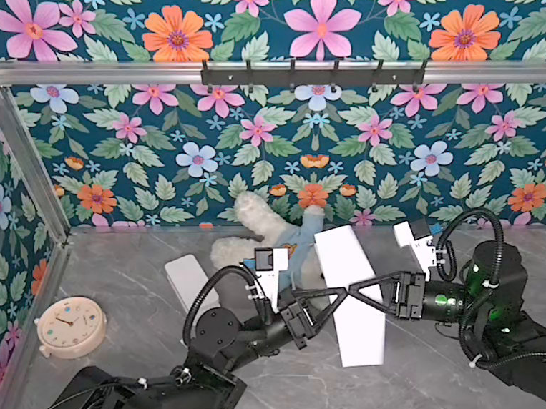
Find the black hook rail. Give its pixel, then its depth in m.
(249, 76), 0.935 m
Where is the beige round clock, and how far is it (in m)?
(69, 327), 1.023 m
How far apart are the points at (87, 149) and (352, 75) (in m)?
0.561
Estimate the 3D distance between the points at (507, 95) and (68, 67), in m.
0.822
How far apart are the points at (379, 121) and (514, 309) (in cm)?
53.1
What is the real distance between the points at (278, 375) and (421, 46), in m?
0.649
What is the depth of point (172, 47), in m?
0.927
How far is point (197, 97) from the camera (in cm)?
100.6
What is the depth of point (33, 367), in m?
1.024
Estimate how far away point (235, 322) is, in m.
0.667
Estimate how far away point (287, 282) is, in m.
1.071
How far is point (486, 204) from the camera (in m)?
1.215
